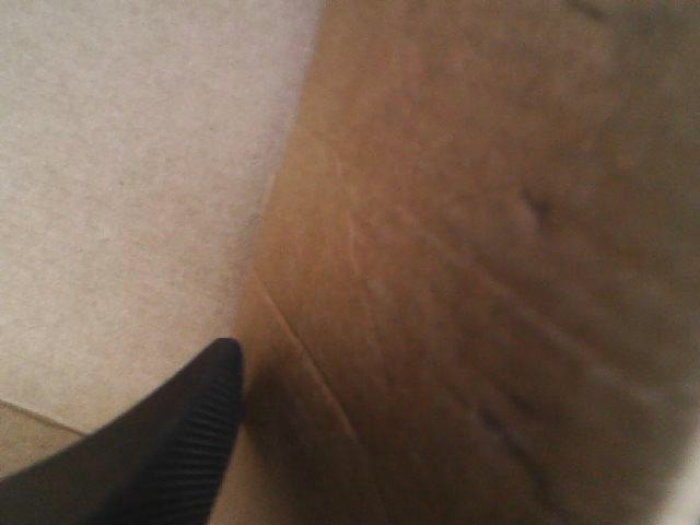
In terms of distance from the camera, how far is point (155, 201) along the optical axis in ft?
0.524

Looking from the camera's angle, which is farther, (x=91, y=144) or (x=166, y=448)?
(x=91, y=144)

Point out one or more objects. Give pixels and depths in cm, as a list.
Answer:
- tray floor [132, 164]: 15.8 cm

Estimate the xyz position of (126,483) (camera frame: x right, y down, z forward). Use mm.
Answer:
(-27, 30, 66)

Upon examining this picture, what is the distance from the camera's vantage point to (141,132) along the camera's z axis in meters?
0.155

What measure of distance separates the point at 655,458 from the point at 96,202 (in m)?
0.154

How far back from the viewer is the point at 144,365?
6.97 inches

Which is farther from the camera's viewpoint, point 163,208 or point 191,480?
point 163,208

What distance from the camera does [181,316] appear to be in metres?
0.169

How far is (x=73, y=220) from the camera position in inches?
6.59

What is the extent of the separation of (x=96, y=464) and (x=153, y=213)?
0.328 ft

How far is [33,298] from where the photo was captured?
0.178 meters

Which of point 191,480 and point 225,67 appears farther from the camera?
point 225,67

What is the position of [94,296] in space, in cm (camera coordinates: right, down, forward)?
(-8.1, 1.9, 17.4)

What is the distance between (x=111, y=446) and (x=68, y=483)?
1.0 cm

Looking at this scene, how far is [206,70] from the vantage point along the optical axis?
0.145 meters

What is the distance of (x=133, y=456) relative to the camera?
0.242ft
